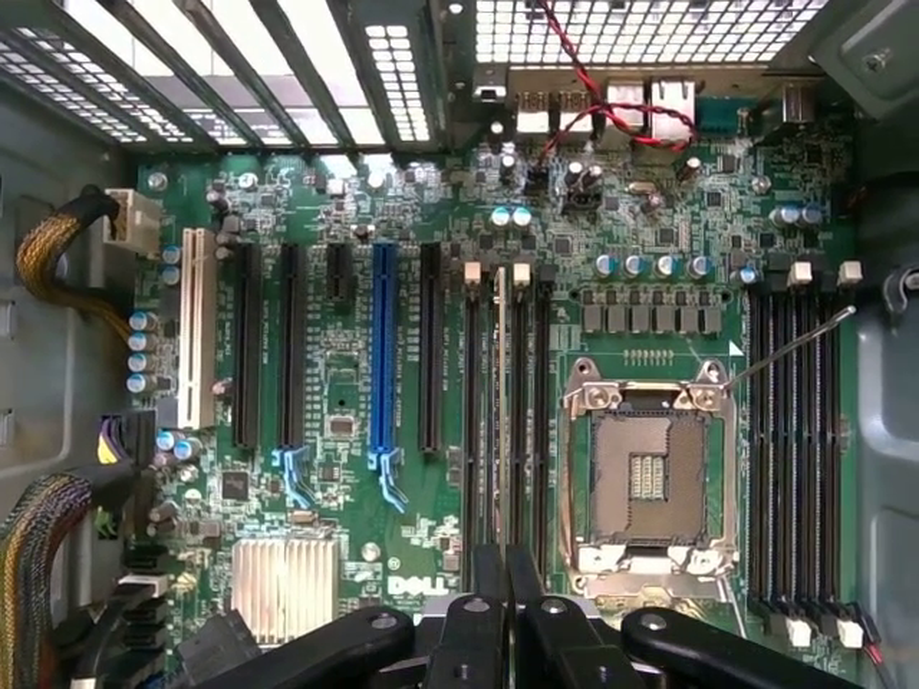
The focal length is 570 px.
Tell me how wide the CPU socket is. Reply in plain English.
7.7 cm, roughly.
